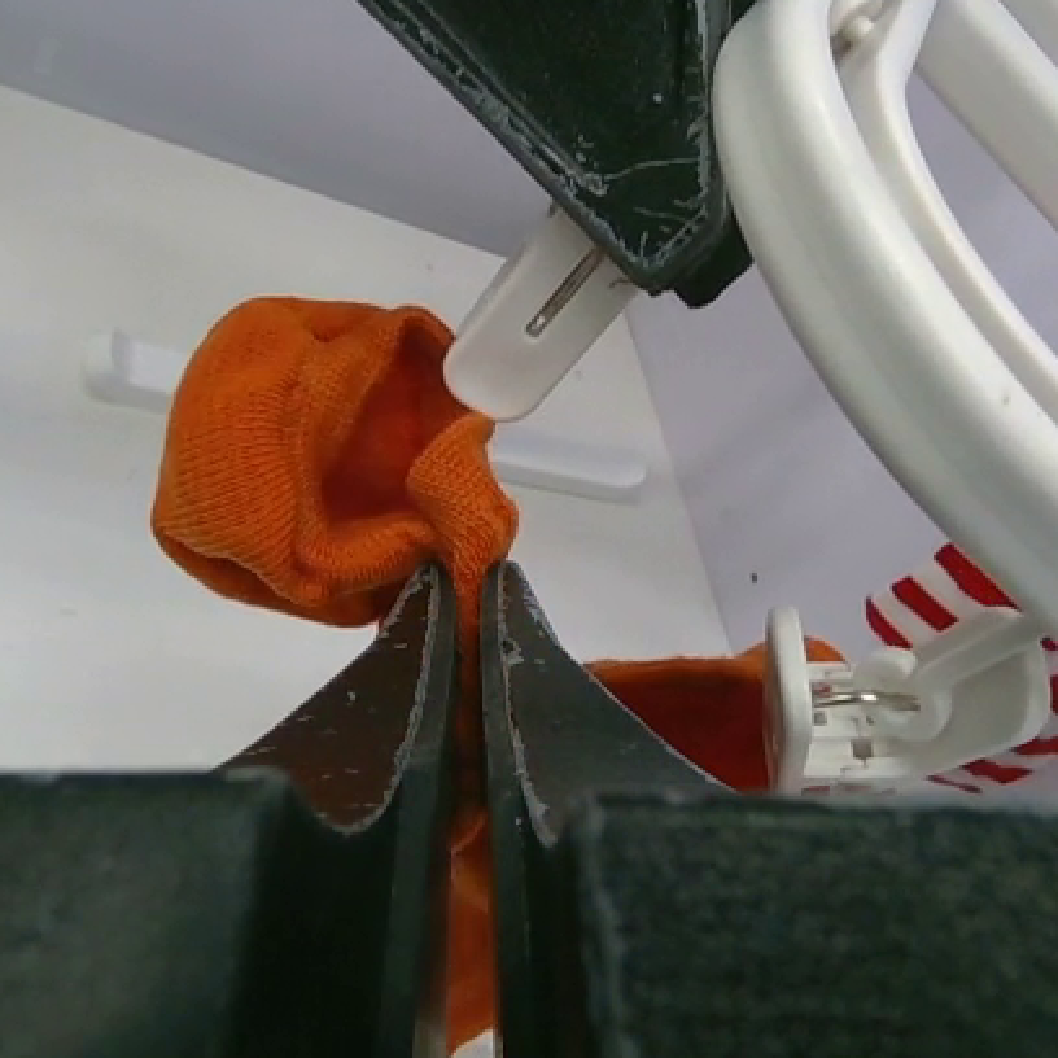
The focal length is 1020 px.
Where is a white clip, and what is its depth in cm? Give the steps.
Position in the image: (553, 299)
Edge pixels: (488, 286), (574, 362)
Apparent size = √((574 - 488)² + (362 - 286)²) = 115 px
Physical size ≈ 1.6 cm
Depth = focal length × physical size / apparent size = 1020 × 1.6 / 115 = 14.2 cm
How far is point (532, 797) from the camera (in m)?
0.073
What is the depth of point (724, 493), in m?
0.728
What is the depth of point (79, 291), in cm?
56.1
